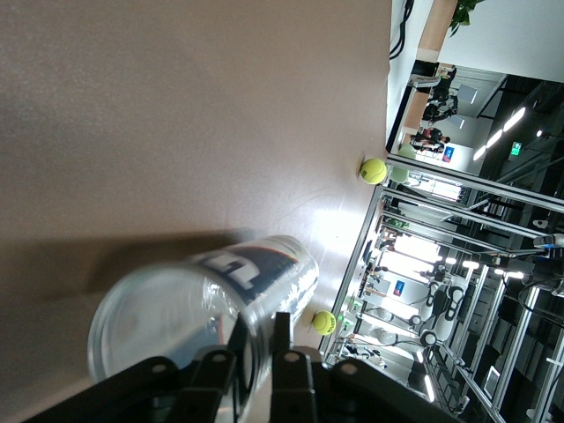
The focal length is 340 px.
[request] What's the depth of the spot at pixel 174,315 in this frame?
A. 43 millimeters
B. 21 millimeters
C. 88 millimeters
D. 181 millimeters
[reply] D
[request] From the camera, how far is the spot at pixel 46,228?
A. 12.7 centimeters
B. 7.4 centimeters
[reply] A
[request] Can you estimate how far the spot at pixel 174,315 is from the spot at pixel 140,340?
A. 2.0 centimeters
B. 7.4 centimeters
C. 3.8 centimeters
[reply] A
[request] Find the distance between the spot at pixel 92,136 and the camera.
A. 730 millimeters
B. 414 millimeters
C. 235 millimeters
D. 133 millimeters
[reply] D
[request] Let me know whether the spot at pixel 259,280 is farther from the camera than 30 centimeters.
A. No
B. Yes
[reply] A
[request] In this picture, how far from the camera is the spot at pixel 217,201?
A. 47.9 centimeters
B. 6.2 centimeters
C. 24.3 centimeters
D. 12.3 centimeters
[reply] C
